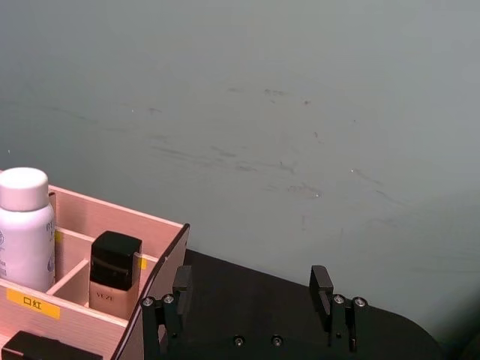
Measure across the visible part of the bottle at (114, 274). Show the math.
Actual span ≈ 4.2 cm
Opposite edges: (90, 273), (139, 276)
Span in pixels = √((139 - 90)² + (276 - 273)²) = 49 px
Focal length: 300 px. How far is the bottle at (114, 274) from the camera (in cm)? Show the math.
Depth = focal length · actual span / span in pixels = 300 · 4.2 / 49 = 25.7 cm
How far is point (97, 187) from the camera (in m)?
0.529
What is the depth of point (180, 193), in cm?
49.9
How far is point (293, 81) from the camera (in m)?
0.404
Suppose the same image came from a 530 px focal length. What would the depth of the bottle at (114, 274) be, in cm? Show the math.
Depth = focal length · actual span / span in pixels = 530 · 4.2 / 49 = 45.4 cm
